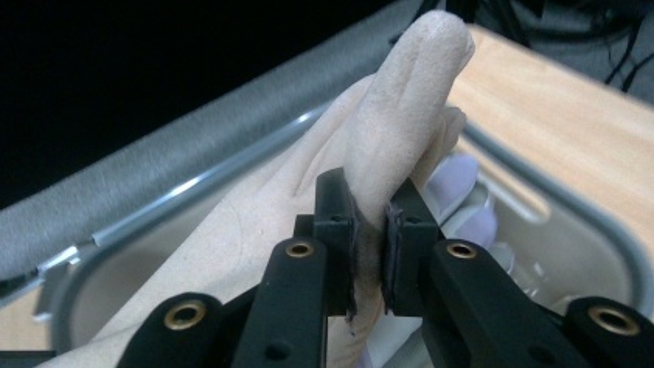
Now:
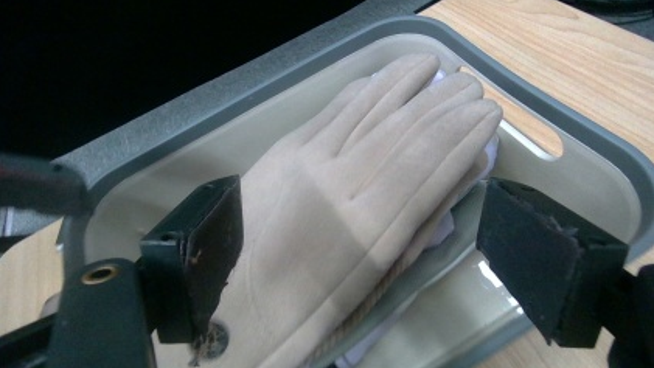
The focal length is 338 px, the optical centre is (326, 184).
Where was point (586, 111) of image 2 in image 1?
[562, 160]
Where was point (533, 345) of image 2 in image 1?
out of view
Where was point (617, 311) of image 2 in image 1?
on the gripper
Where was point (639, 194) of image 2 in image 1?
[626, 263]
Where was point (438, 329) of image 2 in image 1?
out of view
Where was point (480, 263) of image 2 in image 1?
hidden
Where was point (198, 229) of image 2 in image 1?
on the gripper
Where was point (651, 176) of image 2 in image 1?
[636, 248]
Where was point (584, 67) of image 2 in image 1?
[557, 117]
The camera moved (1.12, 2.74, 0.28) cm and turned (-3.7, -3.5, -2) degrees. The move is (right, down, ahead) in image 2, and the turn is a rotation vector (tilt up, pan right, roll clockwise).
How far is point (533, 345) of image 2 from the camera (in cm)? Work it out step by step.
In image 1: out of view, so can't triangulate
Estimated depth ≈ 19.0 cm
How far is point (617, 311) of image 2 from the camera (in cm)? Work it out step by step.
In image 1: it moves with the camera, so can't triangulate
Estimated depth ≈ 6.1 cm
